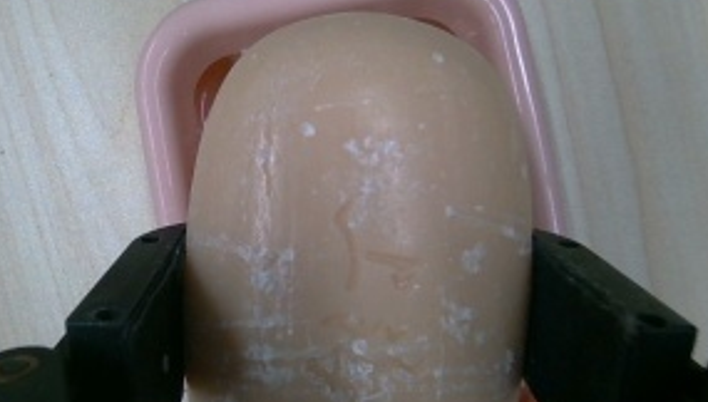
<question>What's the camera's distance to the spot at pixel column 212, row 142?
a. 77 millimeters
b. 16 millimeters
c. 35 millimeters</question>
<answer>a</answer>
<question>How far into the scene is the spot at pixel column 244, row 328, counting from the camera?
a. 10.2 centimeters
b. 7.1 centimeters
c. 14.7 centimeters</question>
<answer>b</answer>
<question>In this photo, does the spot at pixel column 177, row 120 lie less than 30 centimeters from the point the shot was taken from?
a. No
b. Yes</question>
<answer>b</answer>
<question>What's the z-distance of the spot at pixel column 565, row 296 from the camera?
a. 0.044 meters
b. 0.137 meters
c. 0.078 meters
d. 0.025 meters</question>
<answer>c</answer>
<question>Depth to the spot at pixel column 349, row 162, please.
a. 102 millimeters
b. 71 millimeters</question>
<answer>b</answer>
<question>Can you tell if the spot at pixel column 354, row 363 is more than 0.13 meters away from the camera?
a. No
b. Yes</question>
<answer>a</answer>
